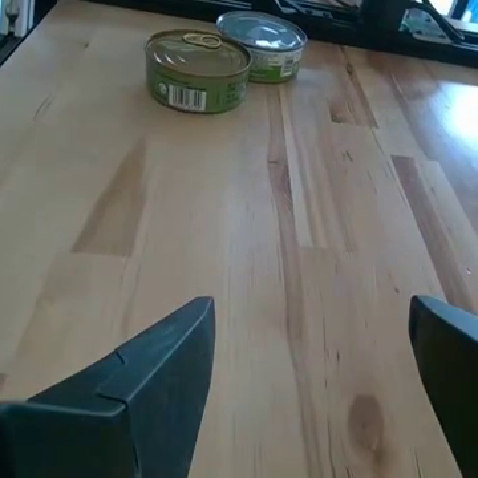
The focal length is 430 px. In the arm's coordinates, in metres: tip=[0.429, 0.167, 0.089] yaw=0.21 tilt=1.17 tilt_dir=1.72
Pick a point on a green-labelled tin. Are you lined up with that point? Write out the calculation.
Green-labelled tin: pixel (197, 61)
Spot straight below the gripper: (266, 454)
Error right in the picture ≈ -0.068 m
Error up in the picture ≈ 0.275 m
Picture right, in the arm's axes = (cos(yaw), sin(yaw)) = (cos(0.21), sin(0.21)) = (0.978, 0.208)
Picture up, in the arm's axes = (-sin(yaw), cos(yaw)) = (-0.208, 0.978)
Move = error right × picture right + error up × picture up = -0.068 × (0.978, 0.208) + 0.275 × (-0.208, 0.978) = (-0.124, 0.255) m
New position = tip + move = (0.429, 0.167) + (-0.124, 0.255) = (0.305, 0.422) m
Length of the move = √((-0.124)² + 0.255²) = 0.284 m
Lined up (within 0.02 m)? 0.284 ≥ 0.02, so no
